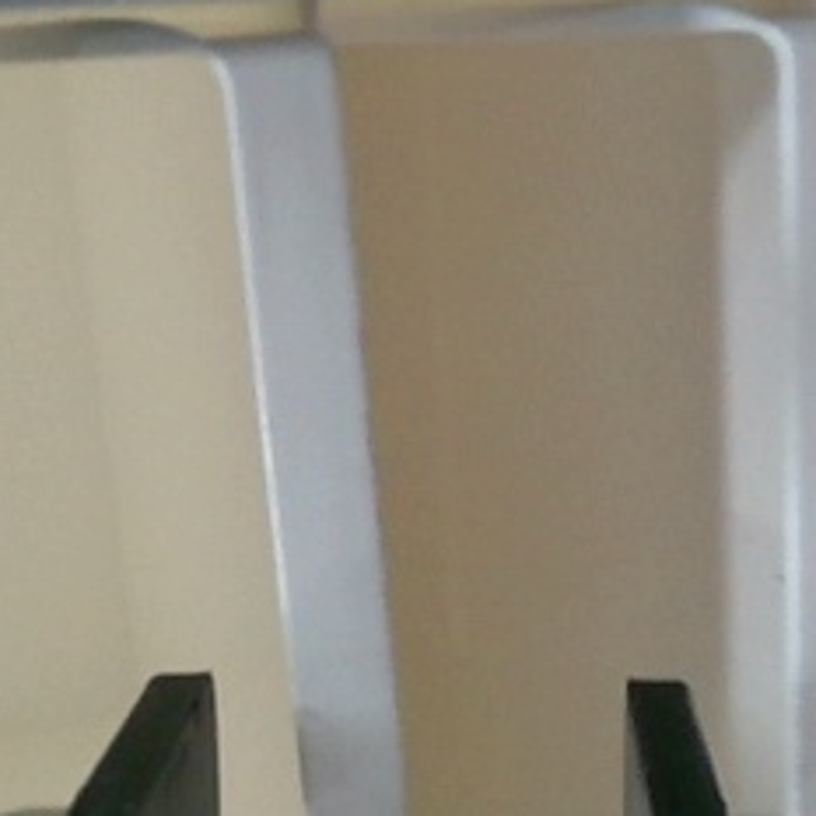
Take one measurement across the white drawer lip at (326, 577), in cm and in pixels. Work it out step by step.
Actual span ≈ 1.1 cm
Endpoints: (283, 583), (383, 570)
Apparent span = √((383 − 283)² + (583 − 570)²) = 101 px
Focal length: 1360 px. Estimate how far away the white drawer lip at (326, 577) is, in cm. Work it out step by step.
Distance from the camera = focal length × actual span ÷ apparent span = 1360 × 1.1 ÷ 101 = 14.8 cm
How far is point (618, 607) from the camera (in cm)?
22.3
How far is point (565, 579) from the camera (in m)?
0.24
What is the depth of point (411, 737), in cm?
28.7
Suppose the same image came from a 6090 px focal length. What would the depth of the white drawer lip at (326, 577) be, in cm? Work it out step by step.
Distance from the camera = focal length × actual span ÷ apparent span = 6090 × 1.1 ÷ 101 = 66.3 cm
